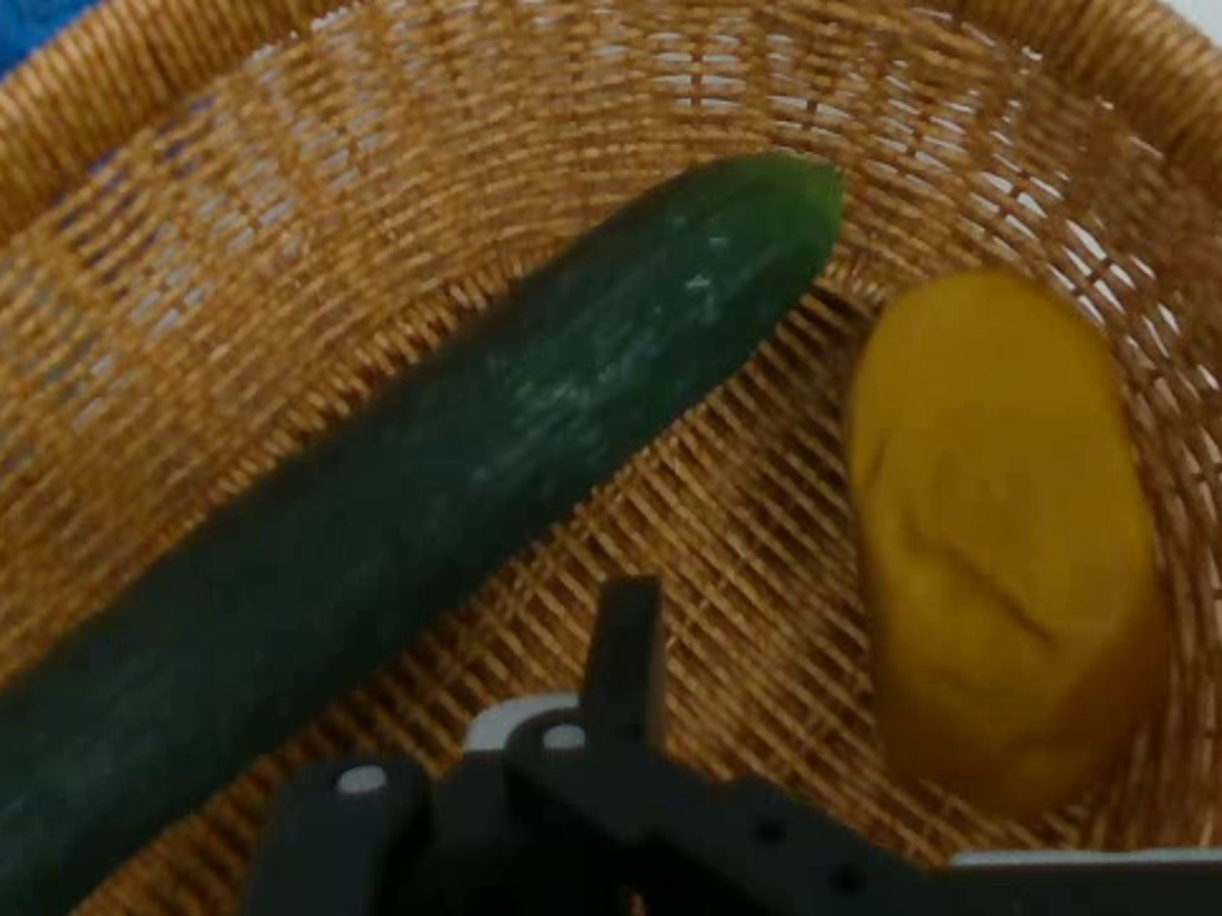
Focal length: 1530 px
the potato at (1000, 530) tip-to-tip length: 3.6 inches
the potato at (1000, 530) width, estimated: 1.8 inches
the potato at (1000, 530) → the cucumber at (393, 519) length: 4.0 inches
